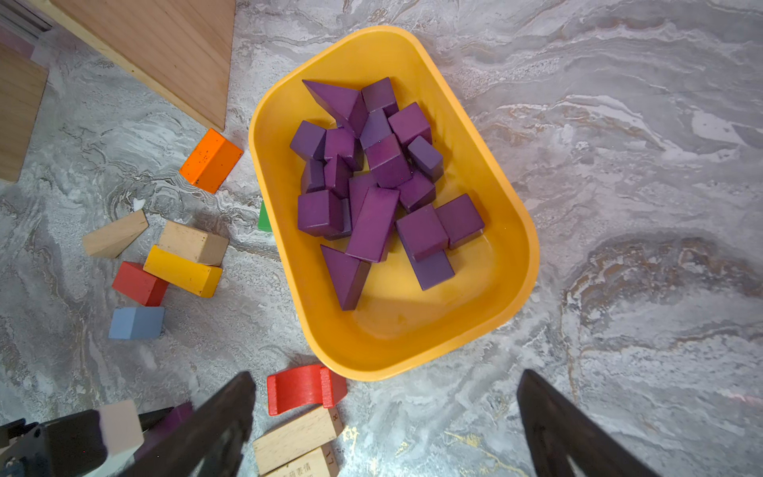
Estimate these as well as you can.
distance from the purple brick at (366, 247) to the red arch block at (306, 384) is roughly 12 centimeters
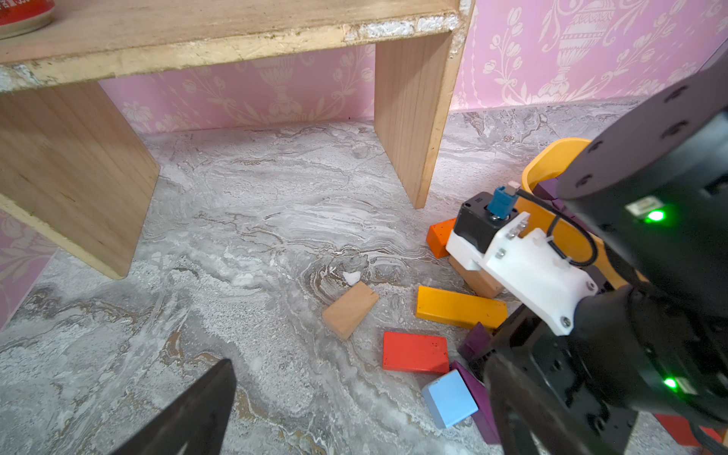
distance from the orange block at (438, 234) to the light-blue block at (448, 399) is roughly 15 centimeters
